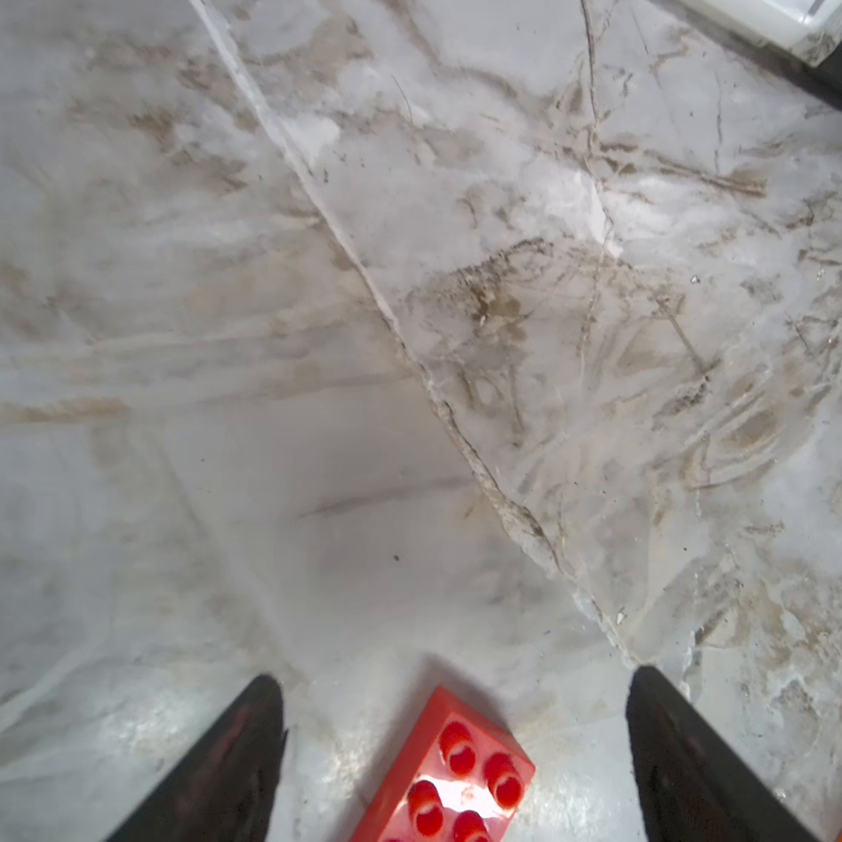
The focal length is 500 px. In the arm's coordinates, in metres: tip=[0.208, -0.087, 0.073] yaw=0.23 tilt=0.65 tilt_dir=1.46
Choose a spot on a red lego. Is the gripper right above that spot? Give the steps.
Red lego: pixel (446, 770)
Where the gripper would land: (395, 620)
Offset right in the picture: about 0.012 m
Offset up in the picture: about -0.035 m
Picture right, in the arm's axes = (cos(yaw), sin(yaw)) = (cos(0.23), sin(0.23)) = (0.974, 0.228)
Picture up, in the arm's axes = (-sin(yaw), cos(yaw)) = (-0.228, 0.974)
Move = offset right * picture right + offset up * picture up = 0.012 * (0.974, 0.228) + (-0.035) * (-0.228, 0.974) = (0.020, -0.031) m
Target = tip + move = (0.208, -0.087) + (0.020, -0.031) = (0.228, -0.118) m
Length of the move = sqrt(0.020^2 + (-0.031)^2) = 0.037 m
Lined up (within 0.02 m)? 0.037 >= 0.02, so no
